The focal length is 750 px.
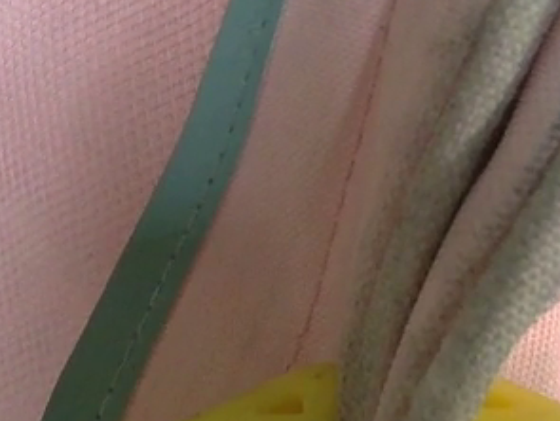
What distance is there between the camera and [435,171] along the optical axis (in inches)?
2.73

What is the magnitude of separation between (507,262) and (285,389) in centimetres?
3.3

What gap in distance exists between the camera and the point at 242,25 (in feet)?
0.355

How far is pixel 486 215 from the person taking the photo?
0.215 feet

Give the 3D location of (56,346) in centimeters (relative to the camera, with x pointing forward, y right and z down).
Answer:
(12.8, -3.6, 2.2)

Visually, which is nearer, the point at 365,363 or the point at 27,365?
the point at 365,363

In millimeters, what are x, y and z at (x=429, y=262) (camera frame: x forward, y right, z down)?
(70, 14, 5)

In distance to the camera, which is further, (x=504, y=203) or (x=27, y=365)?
(x=27, y=365)

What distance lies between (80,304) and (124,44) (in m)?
0.042

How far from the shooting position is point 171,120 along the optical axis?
0.115 metres

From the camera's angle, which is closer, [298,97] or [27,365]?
[298,97]

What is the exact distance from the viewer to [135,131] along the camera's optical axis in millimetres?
118

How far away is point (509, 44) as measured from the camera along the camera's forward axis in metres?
0.065

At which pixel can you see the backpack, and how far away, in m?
(27, 150), 0.125 m

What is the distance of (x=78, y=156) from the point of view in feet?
0.400

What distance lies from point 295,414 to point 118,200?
5.3 centimetres

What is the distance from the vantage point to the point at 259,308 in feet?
0.372

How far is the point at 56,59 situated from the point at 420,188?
7.4 cm
